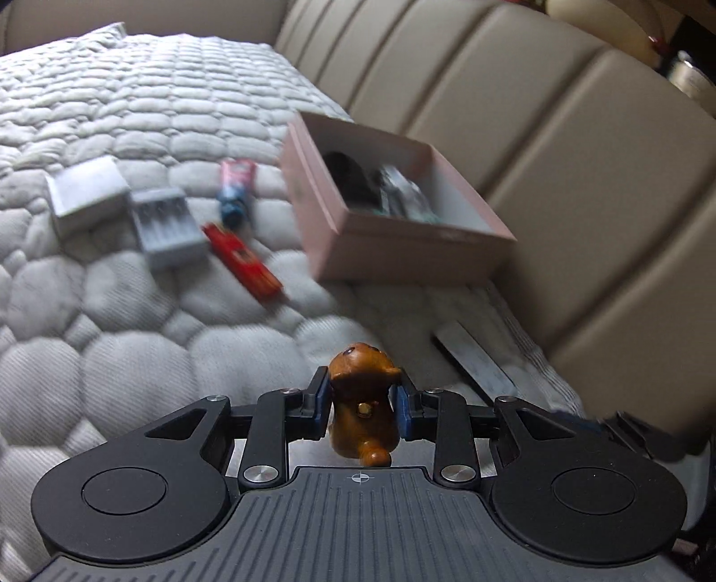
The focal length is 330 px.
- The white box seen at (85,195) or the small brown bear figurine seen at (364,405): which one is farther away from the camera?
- The white box
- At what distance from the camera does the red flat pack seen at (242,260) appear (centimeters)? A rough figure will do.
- Approx. 23 cm
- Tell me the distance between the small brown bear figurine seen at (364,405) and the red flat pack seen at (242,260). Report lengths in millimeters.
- Approx. 154 mm
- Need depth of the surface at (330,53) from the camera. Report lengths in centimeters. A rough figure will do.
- Approx. 65 cm
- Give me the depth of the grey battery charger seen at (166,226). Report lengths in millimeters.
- Approx. 216 mm
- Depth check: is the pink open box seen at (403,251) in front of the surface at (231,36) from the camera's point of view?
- Yes
